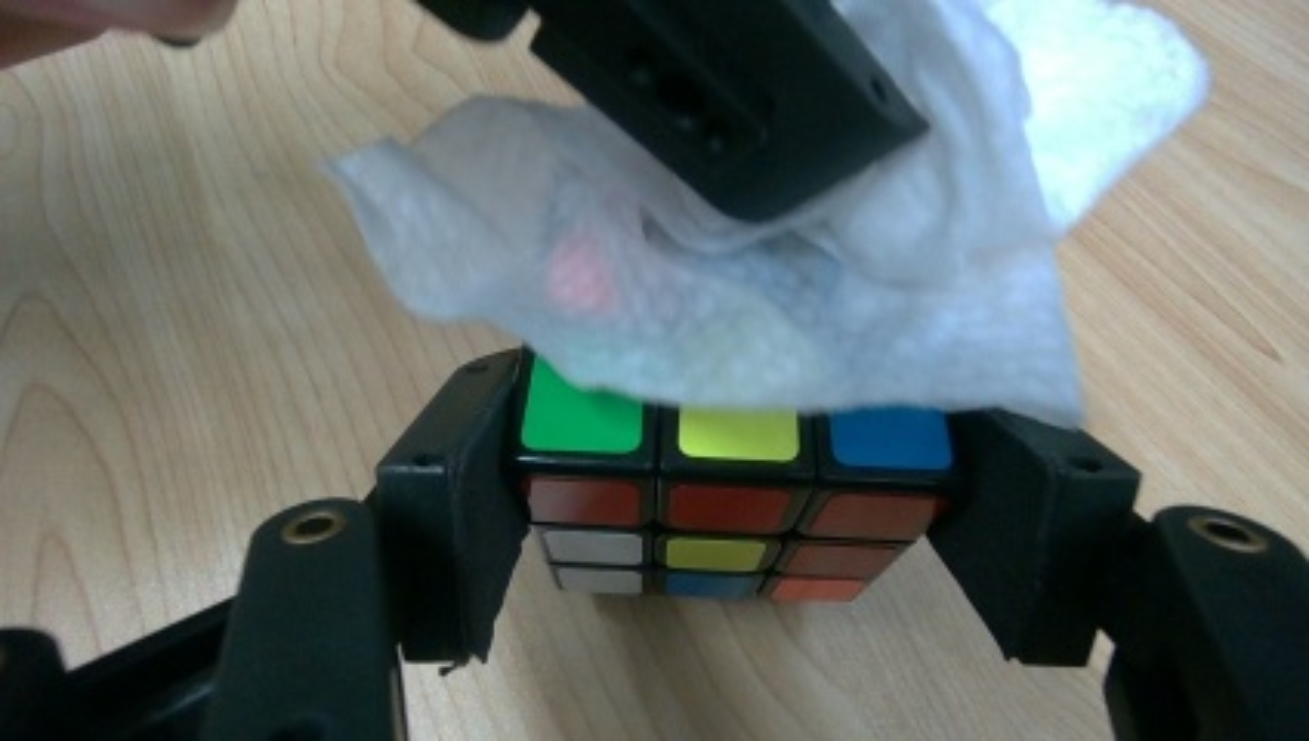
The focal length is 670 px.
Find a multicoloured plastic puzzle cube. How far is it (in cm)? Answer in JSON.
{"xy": [727, 501], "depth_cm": 8.0}
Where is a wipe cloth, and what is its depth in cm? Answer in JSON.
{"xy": [865, 291], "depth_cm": 8.9}
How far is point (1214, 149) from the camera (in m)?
0.219
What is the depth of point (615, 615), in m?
0.137
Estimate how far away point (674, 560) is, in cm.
9.5
